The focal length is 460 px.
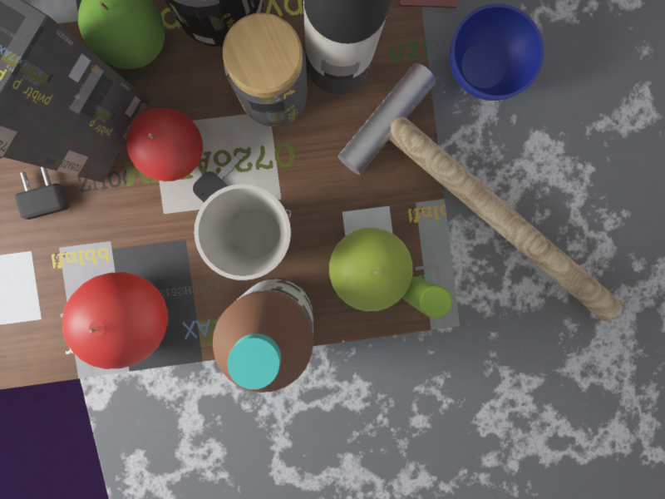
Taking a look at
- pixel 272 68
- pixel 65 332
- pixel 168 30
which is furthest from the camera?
pixel 168 30

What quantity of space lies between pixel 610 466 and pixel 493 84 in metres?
0.39

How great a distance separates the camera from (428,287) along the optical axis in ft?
1.19

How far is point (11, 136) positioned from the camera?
0.29m

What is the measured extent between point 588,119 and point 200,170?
0.38m

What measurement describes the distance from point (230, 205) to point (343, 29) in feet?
0.54

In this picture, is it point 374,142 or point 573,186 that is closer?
point 374,142

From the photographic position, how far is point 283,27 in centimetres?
33.7

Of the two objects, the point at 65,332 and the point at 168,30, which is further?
the point at 168,30

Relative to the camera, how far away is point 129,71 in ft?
1.41

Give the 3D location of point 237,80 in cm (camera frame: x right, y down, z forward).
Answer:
(-6.9, -12.3, 33.7)

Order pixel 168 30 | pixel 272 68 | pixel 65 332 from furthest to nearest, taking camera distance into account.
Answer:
pixel 168 30 > pixel 65 332 > pixel 272 68

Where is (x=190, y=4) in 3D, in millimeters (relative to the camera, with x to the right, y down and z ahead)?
(-107, -185, 350)

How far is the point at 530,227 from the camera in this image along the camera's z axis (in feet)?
1.40

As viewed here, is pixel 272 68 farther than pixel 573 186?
No

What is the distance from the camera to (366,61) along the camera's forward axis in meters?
0.38

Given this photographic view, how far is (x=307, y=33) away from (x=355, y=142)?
0.337ft

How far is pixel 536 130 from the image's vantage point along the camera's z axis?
1.475 feet

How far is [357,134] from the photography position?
422 millimetres

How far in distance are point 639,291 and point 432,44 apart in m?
0.32

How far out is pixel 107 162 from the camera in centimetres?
42.2

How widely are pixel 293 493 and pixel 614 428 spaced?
12.76 inches

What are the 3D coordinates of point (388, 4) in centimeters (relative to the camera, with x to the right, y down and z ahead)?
(3.7, -15.9, 30.1)
